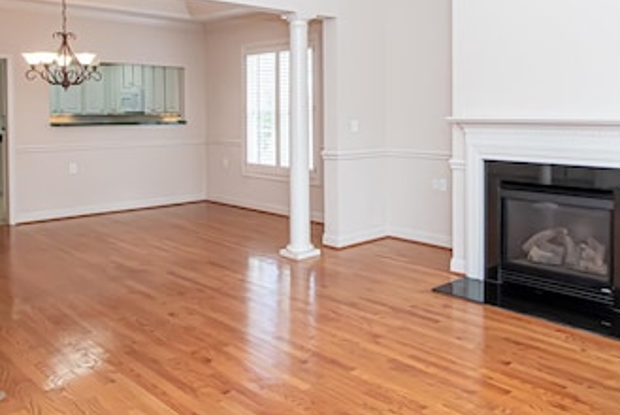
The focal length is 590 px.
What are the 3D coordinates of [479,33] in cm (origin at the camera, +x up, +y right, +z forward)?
(138, 134, 444)

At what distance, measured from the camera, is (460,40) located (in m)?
4.59

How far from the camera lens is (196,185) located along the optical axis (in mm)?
9458

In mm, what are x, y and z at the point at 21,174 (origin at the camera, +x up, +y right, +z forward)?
(457, -3529, 7958)

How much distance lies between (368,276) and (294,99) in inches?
71.1

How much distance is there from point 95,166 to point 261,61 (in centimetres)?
265

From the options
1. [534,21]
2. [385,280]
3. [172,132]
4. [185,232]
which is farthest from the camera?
[172,132]

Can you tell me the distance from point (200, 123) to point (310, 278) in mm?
4925

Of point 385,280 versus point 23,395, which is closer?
point 23,395

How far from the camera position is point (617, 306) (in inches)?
153

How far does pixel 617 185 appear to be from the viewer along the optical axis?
379cm

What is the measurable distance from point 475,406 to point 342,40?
12.9 feet

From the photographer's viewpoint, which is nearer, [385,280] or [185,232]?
[385,280]

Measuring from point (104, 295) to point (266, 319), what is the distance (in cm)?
147

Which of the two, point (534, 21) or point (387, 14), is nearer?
point (534, 21)

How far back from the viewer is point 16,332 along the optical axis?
419 centimetres

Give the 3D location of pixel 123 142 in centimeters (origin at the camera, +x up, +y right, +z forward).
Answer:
(95, -257, 871)

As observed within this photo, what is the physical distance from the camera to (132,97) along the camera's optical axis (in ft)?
29.5

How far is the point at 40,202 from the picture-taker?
8146 millimetres

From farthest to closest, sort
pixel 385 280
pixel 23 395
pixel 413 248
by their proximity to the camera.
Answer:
pixel 413 248 > pixel 385 280 > pixel 23 395

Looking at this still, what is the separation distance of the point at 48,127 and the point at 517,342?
6.70m

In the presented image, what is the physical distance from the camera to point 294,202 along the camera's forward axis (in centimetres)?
580

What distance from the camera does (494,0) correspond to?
4.30 m
